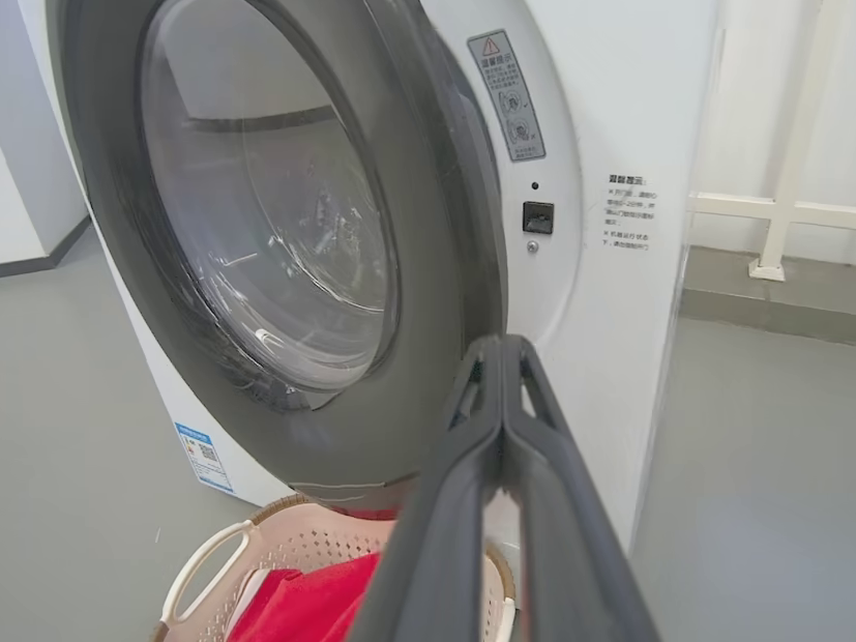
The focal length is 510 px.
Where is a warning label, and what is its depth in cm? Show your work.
Location: (507, 93)
Opposite edges: (485, 33), (533, 159)
Span in pixels = √((533 - 485)² + (159 - 33)²) = 135 px
True span ≈ 8.4 cm
Depth = focal length × true span / span in pixels = 510 × 8.4 / 135 = 31.7 cm
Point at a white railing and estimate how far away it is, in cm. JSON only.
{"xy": [807, 83], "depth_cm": 100.9}
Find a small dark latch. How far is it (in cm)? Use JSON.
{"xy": [538, 217], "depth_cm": 36.2}
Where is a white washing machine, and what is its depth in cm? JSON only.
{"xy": [642, 31], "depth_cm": 27.2}
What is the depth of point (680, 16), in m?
0.262
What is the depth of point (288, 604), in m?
0.478
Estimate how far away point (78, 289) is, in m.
1.496
